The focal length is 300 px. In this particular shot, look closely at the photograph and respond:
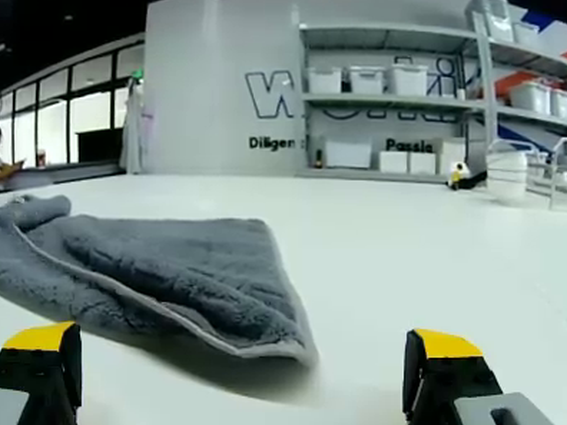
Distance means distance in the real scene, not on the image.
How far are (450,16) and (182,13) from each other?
8.916ft

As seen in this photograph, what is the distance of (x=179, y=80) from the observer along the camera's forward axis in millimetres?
2639

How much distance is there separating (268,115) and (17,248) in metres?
2.679

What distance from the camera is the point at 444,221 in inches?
17.89

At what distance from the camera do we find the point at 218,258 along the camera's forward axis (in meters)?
0.260

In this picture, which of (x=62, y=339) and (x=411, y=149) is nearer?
(x=62, y=339)

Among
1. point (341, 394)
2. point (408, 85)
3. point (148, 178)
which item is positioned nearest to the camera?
point (341, 394)

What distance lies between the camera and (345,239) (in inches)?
14.01

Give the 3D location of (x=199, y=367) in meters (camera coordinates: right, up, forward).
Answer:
(-0.038, -0.077, 0.132)

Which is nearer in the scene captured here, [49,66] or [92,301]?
[92,301]

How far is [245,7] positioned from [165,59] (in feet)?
3.231

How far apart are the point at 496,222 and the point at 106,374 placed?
55.8 cm

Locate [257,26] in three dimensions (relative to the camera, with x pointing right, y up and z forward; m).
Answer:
(-0.200, 1.820, 2.571)

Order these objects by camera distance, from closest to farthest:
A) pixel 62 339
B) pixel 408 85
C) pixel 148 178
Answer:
pixel 62 339 → pixel 148 178 → pixel 408 85

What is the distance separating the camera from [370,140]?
2603 millimetres

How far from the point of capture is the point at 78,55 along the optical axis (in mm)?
3445

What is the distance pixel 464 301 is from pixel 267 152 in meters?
2.692

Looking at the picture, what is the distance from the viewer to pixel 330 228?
1.341ft

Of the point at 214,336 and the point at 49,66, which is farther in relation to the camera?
the point at 49,66

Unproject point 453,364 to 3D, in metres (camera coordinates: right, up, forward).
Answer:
(0.056, -0.048, 0.078)

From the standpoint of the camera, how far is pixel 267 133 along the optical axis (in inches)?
108.76

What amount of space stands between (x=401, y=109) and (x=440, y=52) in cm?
71.7

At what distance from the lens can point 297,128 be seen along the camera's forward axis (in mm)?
2698
